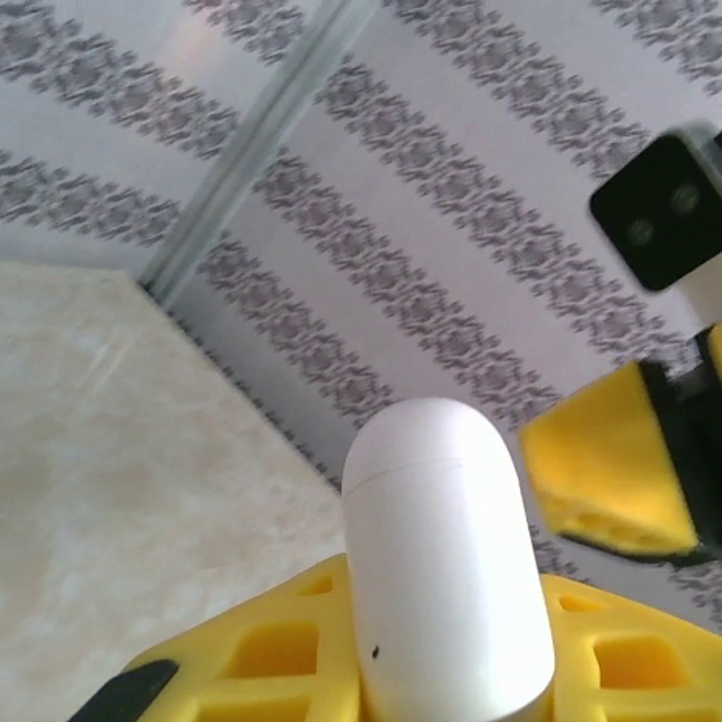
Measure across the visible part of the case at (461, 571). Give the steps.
Actual span ≈ 2.0 cm
Edge pixels: (353, 585), (536, 563)
Apparent span = √((536 − 353)² + (585 − 563)²) = 184 px
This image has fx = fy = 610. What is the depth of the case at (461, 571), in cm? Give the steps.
Distance = focal length × actual span / apparent span = 610 × 2.0 / 184 = 6.6 cm
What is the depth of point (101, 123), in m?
0.595
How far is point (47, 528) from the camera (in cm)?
40.1
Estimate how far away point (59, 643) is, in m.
0.349
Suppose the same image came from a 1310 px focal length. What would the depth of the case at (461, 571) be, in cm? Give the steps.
Distance = focal length × actual span / apparent span = 1310 × 2.0 / 184 = 14.2 cm
